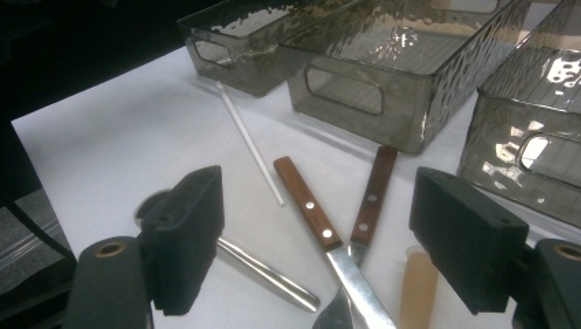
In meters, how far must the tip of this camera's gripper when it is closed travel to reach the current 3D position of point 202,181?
0.043

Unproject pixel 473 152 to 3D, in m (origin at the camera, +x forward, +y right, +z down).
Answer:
(0.208, 0.129, -0.008)

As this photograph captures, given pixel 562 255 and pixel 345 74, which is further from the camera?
pixel 345 74

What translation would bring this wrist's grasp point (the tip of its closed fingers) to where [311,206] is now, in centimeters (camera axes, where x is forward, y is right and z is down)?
(10.8, 0.7, 2.4)

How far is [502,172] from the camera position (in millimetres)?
199

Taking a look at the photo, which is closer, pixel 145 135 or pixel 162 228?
pixel 162 228

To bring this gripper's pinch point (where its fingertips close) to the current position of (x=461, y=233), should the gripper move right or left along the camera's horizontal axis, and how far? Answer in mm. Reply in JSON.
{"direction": "right", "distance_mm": 35}

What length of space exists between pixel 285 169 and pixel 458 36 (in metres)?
0.332

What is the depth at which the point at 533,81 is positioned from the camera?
0.302 m

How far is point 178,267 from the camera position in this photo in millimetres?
68

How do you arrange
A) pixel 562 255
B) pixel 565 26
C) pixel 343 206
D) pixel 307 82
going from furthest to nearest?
pixel 565 26, pixel 307 82, pixel 343 206, pixel 562 255

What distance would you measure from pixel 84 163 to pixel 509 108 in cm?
38.9

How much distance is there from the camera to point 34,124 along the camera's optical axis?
1.356ft

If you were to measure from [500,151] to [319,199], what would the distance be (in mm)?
128

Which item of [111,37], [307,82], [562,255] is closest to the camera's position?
[562,255]

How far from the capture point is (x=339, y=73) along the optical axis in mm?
252

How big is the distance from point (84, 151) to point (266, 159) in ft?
0.741

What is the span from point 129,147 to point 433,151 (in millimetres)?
316

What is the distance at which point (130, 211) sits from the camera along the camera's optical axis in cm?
26.2

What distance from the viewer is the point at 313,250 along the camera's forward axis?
0.677ft

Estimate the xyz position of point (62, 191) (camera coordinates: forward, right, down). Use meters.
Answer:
(0.299, -0.231, 0.027)

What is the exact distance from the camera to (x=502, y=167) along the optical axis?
19.8cm

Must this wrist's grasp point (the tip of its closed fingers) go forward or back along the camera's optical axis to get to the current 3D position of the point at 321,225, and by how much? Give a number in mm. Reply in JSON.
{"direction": "forward", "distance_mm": 94}

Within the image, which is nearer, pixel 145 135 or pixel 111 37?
pixel 145 135

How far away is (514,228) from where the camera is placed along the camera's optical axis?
6.5cm

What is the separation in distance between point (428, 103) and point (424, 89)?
1.4cm

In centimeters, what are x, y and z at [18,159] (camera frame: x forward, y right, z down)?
(118.2, -108.6, -1.9)
